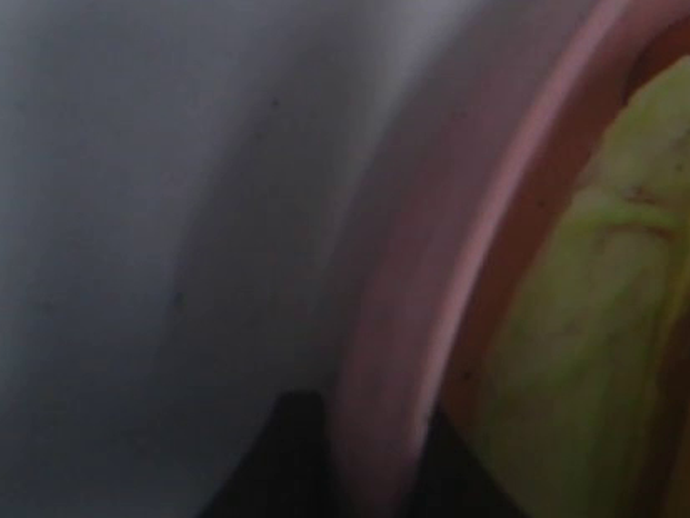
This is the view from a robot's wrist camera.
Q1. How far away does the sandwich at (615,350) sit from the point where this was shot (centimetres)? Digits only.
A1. 12.1

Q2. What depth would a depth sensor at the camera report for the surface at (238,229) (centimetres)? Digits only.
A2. 13.1

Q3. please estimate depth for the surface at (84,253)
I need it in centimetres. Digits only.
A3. 11.9

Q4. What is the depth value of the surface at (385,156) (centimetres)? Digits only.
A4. 14.3

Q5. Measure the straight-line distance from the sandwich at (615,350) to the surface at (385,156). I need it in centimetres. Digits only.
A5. 4.9

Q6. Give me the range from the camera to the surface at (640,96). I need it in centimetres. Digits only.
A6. 12.6

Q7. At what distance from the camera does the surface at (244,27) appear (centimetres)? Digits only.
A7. 12.7

